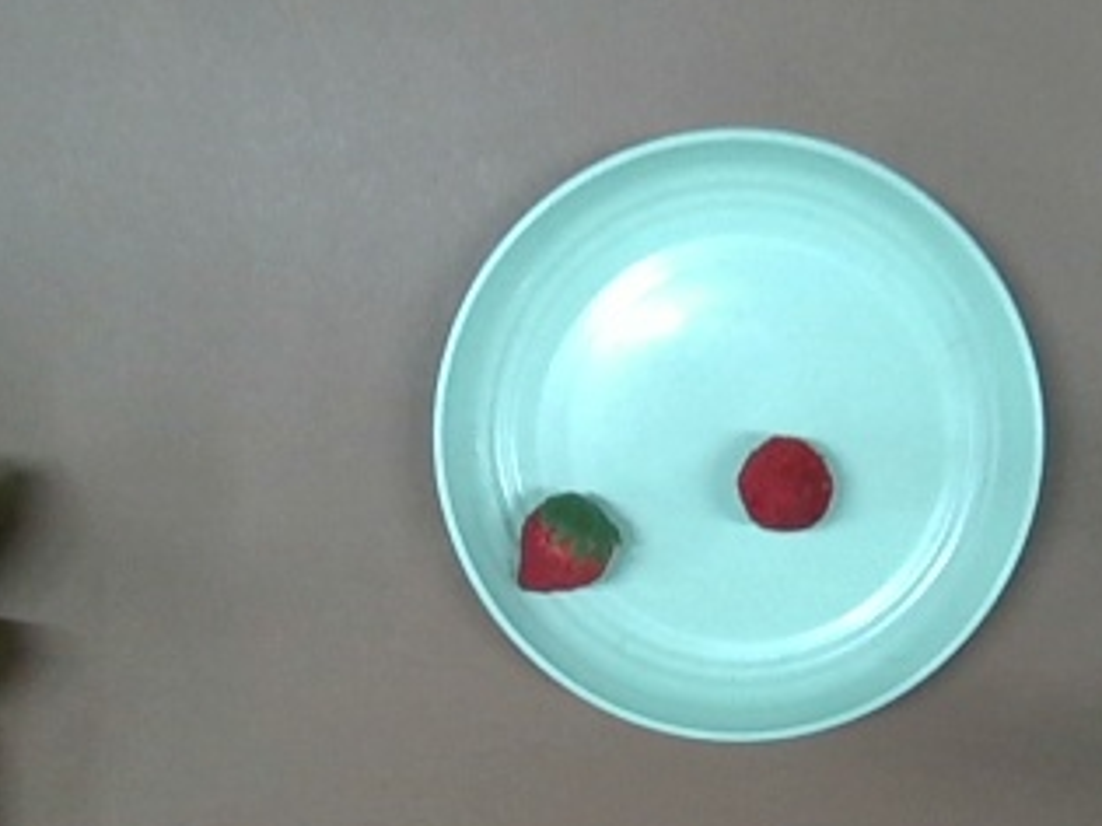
Should a claim that the round red textured strawberry seen at 785,477 takes up less space than the pale mint-green plate seen at 715,292 be corrected?
A: no B: yes

A: no

Which would leave less of the scene visible when the robot holds it up to its camera, the round red textured strawberry seen at 785,477 or the pale mint-green plate seen at 715,292?
A: the round red textured strawberry B: the pale mint-green plate

B: the pale mint-green plate

